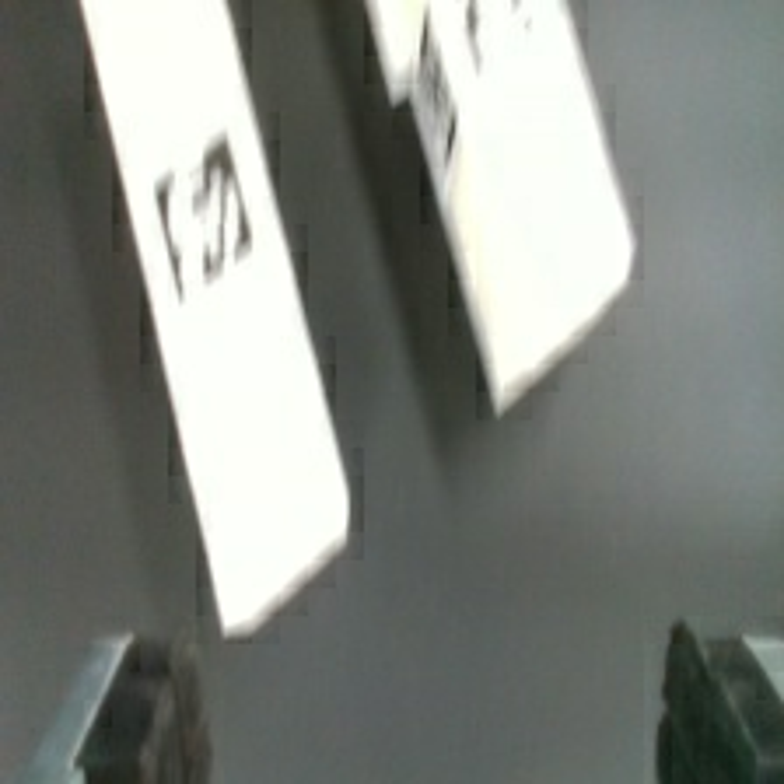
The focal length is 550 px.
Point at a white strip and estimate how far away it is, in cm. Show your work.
Position in the image: (257, 439)
Edge pixels: (156, 318), (293, 287)
Apparent size = √((293 - 156)² + (318 - 287)²) = 140 px
True size ≈ 3.3 cm
Distance = focal length × true size / apparent size = 550 × 3.3 / 140 = 13.0 cm
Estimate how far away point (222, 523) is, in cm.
12.9
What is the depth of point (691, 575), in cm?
16.8
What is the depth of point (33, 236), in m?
0.165
